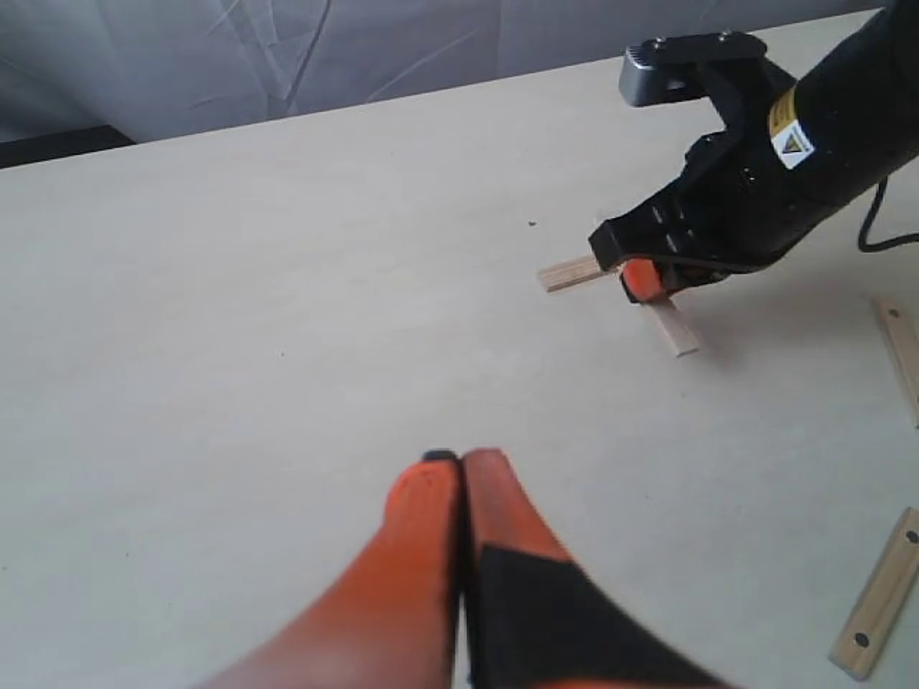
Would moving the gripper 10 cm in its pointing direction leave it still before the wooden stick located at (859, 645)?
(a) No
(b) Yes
(b)
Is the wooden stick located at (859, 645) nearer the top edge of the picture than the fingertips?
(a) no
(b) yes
(a)
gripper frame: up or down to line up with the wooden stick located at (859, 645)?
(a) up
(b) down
(b)
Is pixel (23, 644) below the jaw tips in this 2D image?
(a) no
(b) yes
(b)
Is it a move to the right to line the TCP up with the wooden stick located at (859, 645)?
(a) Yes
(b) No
(a)
